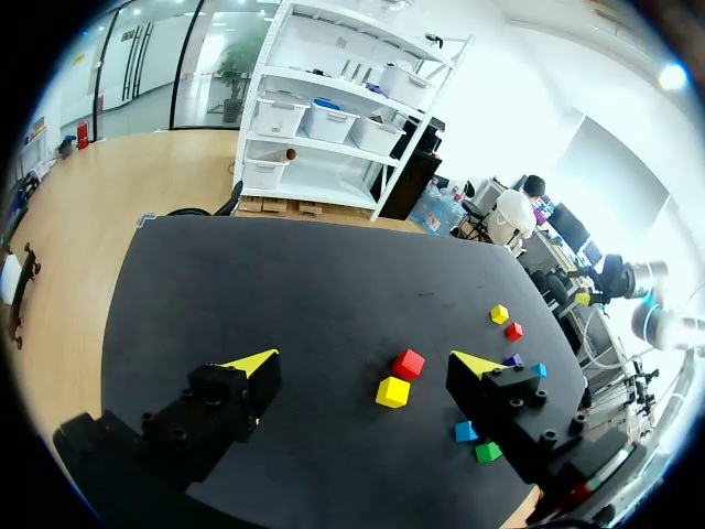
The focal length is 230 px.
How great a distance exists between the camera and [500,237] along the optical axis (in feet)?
6.424

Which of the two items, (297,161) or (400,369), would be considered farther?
(297,161)

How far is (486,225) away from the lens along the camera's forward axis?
217.4 centimetres

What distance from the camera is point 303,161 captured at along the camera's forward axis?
5.807 feet

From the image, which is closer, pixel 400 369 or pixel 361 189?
pixel 400 369

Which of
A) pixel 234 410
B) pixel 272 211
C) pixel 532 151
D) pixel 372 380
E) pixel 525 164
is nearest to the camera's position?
pixel 234 410

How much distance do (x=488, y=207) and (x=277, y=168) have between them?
2.638 metres

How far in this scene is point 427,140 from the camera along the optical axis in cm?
167.1

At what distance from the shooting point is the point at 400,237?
541 millimetres

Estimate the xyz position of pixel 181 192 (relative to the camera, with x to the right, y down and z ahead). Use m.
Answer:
(-1.454, -0.616, 1.354)

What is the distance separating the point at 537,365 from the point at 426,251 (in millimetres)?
401

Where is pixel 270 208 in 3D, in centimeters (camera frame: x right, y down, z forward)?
(-66.1, -43.2, 152.1)

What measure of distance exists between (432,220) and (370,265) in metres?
1.944

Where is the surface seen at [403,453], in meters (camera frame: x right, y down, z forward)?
(0.052, 0.235, 0.225)

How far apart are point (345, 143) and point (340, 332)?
1.410 metres

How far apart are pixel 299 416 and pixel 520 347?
0.517 metres

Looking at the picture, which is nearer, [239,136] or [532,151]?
[239,136]

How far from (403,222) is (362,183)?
529mm

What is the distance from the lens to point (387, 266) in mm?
454

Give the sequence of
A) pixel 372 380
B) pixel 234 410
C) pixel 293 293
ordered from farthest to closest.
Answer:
pixel 293 293, pixel 372 380, pixel 234 410

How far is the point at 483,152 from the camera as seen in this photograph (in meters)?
2.294

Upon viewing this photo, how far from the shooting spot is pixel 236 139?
7.224 feet

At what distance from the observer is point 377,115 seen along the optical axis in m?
1.665
